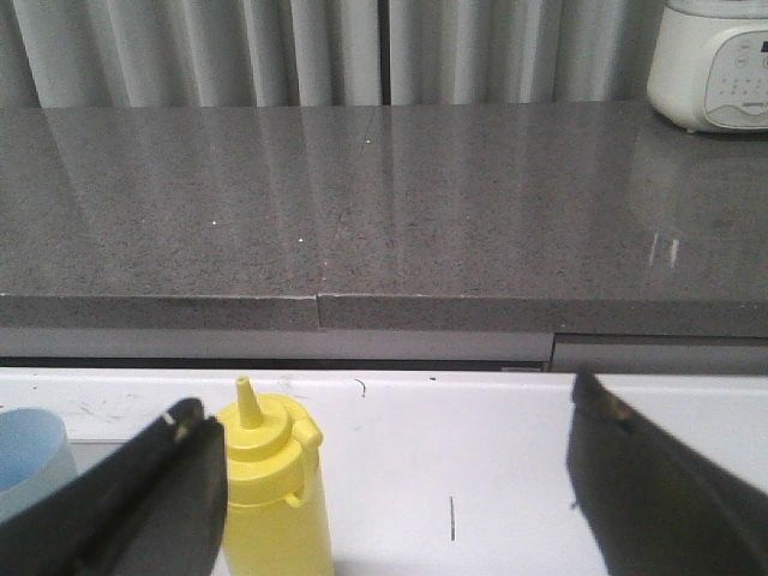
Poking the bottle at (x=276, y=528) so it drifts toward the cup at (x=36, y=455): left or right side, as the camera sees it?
right
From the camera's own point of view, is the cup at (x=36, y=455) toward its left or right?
left
